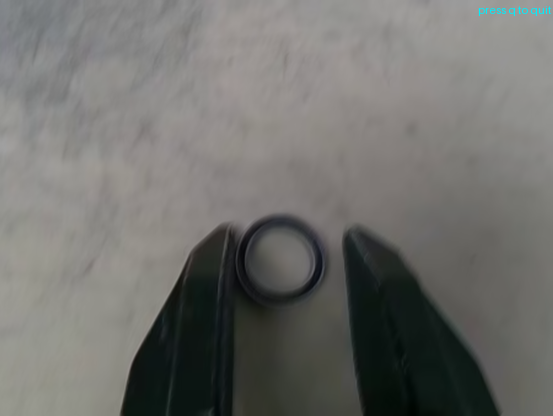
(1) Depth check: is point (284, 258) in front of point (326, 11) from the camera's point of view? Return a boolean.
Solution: True
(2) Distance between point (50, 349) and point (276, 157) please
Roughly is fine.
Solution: Straight-line distance, point (50, 349) to point (276, 157): 0.06 m.
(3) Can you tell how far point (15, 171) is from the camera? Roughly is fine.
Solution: By my estimate, point (15, 171) is 0.11 m from the camera.
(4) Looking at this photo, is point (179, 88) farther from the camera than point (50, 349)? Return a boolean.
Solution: True
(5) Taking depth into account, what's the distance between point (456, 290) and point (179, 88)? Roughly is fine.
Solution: A string stretched from point (456, 290) to point (179, 88) would measure 0.08 m.
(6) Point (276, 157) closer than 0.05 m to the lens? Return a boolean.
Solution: False
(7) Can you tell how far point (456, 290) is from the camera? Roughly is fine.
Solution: The distance between the lens and point (456, 290) is 0.11 m.
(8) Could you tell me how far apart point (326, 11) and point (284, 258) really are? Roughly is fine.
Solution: Going straight from point (326, 11) to point (284, 258) covers 0.07 m.
